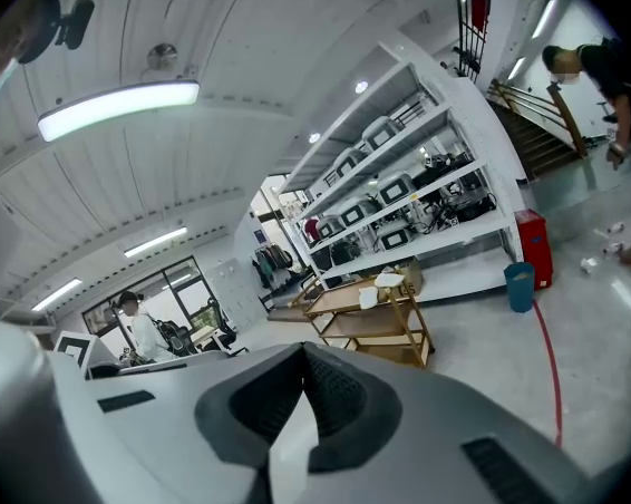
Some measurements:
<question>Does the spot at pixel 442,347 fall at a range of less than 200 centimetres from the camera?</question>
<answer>Yes</answer>
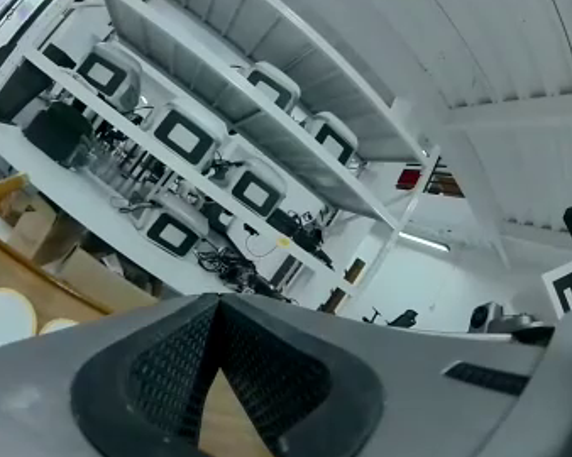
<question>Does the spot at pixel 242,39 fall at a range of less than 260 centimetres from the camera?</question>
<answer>Yes</answer>
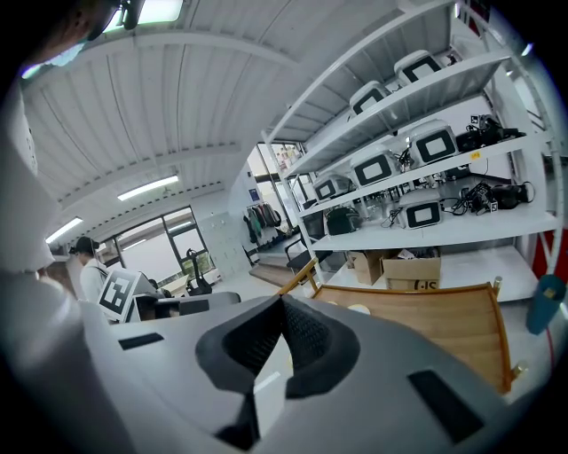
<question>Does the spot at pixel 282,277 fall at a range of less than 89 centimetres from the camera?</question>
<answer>No</answer>
